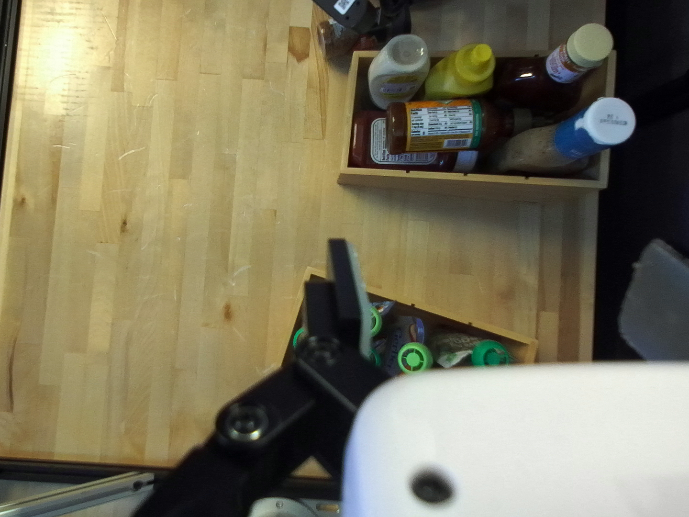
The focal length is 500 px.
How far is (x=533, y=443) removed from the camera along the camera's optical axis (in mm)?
79

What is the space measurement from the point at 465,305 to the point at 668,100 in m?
0.458

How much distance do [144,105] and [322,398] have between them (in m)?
0.618

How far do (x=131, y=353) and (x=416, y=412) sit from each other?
60.1 cm

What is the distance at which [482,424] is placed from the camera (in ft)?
0.274

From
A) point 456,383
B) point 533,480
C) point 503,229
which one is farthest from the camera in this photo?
point 503,229

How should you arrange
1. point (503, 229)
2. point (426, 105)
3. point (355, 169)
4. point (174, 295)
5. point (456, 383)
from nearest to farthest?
1. point (456, 383)
2. point (426, 105)
3. point (355, 169)
4. point (174, 295)
5. point (503, 229)

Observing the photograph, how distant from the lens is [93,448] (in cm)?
60.0

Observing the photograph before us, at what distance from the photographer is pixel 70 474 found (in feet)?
1.902

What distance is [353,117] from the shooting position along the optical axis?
23.15 inches

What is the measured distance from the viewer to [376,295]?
0.586 m

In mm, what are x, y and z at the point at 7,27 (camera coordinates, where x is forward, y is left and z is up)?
(597, 431, 297)

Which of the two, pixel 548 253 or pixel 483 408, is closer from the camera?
pixel 483 408

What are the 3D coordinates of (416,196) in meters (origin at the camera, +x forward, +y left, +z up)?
(0.654, -0.091, 0.080)

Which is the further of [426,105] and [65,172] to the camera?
[65,172]

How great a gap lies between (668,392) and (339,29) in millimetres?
601

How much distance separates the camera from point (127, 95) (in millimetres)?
622

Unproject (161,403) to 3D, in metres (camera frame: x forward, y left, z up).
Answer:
(0.612, 0.229, -0.182)

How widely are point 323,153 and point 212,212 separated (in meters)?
0.161

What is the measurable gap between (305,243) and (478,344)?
0.813ft

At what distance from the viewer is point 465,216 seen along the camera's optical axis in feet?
2.164

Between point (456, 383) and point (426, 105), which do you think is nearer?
point (456, 383)

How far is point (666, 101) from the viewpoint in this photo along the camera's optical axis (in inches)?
31.35
